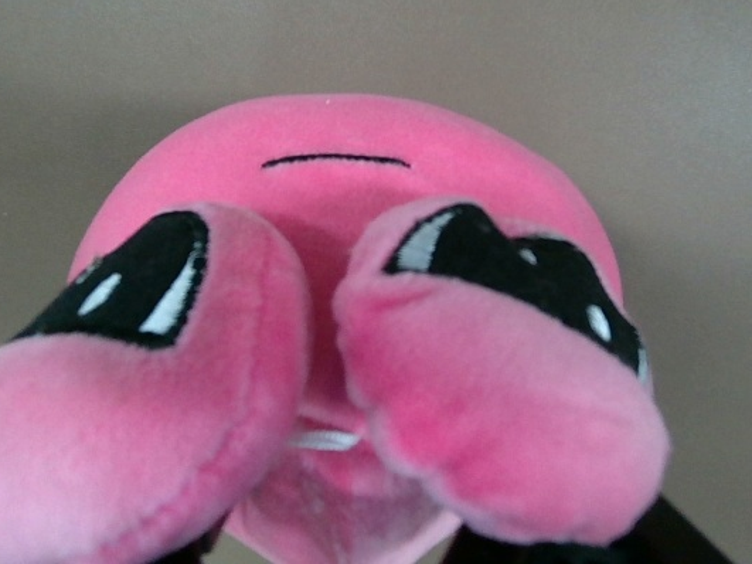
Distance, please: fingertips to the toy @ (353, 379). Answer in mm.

91 millimetres

